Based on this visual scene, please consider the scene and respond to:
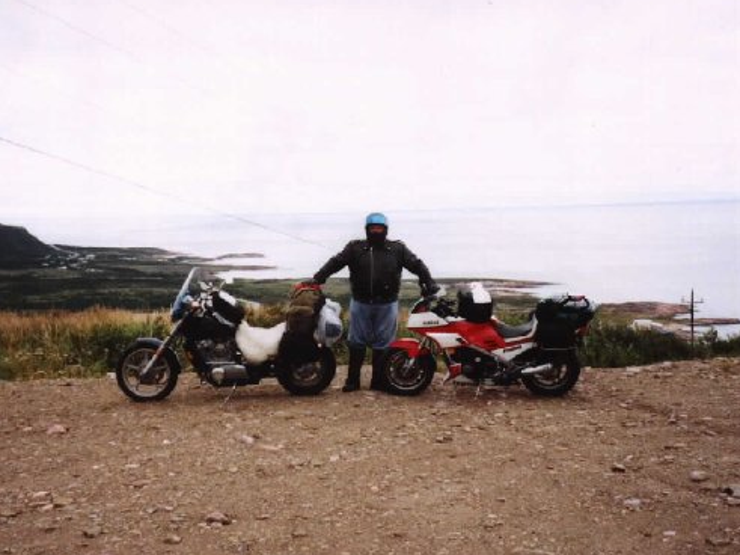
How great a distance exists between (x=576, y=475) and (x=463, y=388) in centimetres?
284

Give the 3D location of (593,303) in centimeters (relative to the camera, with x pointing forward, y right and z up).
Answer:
(735, 214, -25)

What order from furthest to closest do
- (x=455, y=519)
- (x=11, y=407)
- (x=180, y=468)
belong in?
(x=11, y=407)
(x=180, y=468)
(x=455, y=519)

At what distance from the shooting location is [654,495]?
15.5ft

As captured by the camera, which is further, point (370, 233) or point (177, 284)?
point (177, 284)

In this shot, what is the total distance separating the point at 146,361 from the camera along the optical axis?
7154 mm

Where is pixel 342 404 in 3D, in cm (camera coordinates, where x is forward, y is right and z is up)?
(703, -25, -117)

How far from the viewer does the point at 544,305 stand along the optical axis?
7.29 meters

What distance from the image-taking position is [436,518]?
4.41 m

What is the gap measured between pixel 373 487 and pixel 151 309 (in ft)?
32.5

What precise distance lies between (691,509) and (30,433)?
16.3ft

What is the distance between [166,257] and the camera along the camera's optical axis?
20220 mm

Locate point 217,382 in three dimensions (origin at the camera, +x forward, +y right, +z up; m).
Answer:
(7.11, -1.41, -0.97)

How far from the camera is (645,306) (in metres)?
13.6

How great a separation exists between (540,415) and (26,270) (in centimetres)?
1918

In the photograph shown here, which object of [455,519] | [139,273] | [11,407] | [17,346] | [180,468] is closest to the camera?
[455,519]

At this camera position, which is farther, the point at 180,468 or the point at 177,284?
the point at 177,284

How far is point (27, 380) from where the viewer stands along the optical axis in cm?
847

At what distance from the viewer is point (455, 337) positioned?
7397 mm

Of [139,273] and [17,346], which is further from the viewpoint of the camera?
[139,273]

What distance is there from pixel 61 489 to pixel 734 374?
6.71m

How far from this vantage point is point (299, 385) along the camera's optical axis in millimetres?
7371

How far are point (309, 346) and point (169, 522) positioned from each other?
3.08 m
